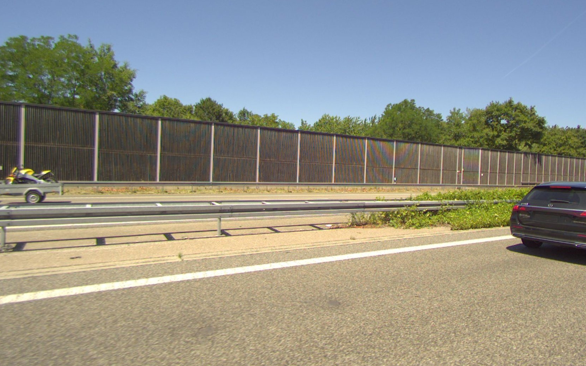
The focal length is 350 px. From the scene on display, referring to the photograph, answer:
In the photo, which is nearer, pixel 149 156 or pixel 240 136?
pixel 149 156

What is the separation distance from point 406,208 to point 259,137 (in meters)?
21.1

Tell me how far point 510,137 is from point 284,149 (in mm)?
39529

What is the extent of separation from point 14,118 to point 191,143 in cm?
1083

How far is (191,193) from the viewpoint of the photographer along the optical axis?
2224cm

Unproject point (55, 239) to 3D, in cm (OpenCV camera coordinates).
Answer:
(-482, 110, 728)

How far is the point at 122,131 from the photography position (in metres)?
25.2

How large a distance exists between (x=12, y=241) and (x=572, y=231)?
9.94m

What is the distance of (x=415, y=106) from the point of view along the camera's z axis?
51.6 m

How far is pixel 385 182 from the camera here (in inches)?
1370

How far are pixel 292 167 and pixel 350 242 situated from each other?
24517mm

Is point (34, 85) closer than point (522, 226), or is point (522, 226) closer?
point (522, 226)

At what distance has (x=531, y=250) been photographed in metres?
4.94

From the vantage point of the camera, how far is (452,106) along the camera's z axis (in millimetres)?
48912

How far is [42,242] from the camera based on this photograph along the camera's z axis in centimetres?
703

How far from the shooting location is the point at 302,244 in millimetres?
7389

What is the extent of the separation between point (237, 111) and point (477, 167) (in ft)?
124

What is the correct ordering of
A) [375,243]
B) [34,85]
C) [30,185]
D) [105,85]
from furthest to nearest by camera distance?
[105,85] > [34,85] > [30,185] > [375,243]

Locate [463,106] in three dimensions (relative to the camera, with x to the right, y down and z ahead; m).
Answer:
(24.82, -10.70, 49.67)

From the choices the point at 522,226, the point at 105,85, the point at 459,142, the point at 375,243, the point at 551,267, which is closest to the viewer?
the point at 522,226

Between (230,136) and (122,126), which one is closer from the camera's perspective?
(122,126)

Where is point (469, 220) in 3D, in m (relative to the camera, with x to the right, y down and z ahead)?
(2.95, 0.60, 5.74)

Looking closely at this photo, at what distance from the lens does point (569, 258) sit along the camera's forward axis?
16.6 feet
